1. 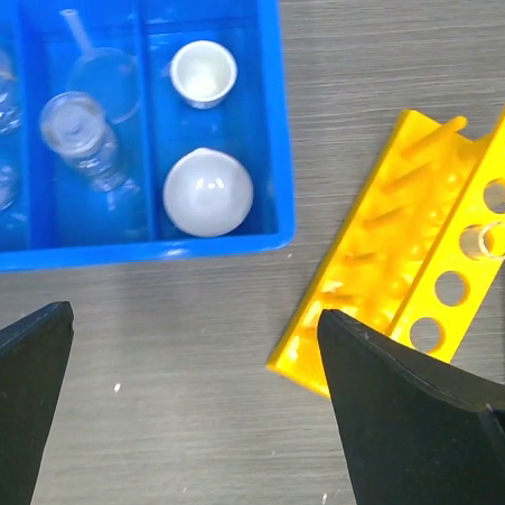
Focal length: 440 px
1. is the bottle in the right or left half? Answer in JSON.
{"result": "left"}
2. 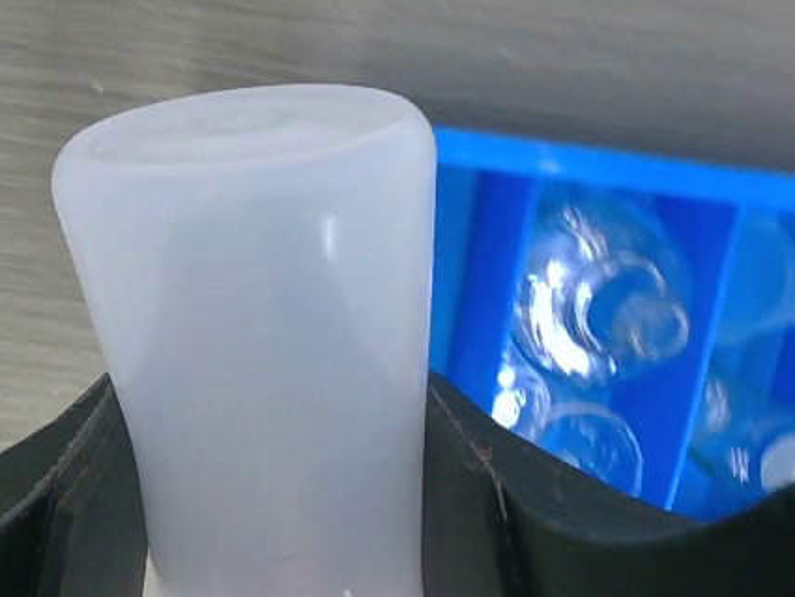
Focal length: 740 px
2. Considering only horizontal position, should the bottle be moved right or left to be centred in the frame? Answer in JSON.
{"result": "left"}
